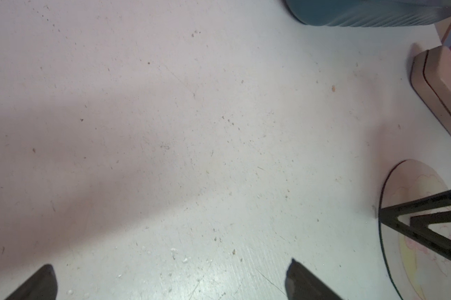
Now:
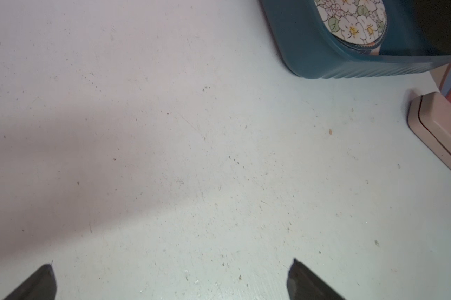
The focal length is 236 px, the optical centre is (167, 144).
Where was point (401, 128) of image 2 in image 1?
[404, 86]
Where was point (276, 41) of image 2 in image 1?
out of view
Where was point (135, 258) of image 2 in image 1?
[112, 238]
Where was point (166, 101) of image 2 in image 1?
[146, 47]
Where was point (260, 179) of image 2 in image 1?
[257, 142]
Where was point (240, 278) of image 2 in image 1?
[234, 252]
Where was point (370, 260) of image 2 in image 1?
[367, 225]
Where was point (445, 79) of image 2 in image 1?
[449, 31]
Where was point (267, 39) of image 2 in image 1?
out of view
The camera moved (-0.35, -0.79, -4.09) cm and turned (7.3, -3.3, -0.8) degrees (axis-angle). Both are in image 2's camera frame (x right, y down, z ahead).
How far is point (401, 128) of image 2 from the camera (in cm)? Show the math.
Same point in image 1: (404, 86)
Lens distortion: small
Without the rotation = (404, 86) rotated by (-7.3, 3.3, 0.8) degrees = (428, 118)
Parallax in x = 428 - 401 = 27 px
Pixels from centre = 428 - 167 = 261 px
Depth = (focal length * move right - pixels from centre * move ahead) / parallax = (236 * (-0.35) - 261 * (-4.09)) / 27 = (-82.6 - (-1067.49)) / 27 = 984.89 / 27 = 36.5 cm
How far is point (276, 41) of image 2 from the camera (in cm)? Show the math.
Same point in image 1: out of view, so can't triangulate
Depth by eye ≈ 31.8 cm
